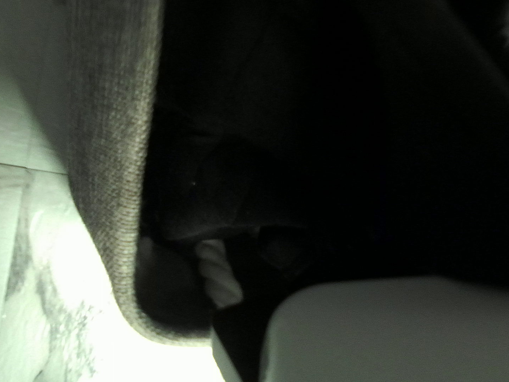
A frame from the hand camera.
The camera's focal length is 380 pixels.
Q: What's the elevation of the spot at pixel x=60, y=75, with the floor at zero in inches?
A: around 0.0 inches
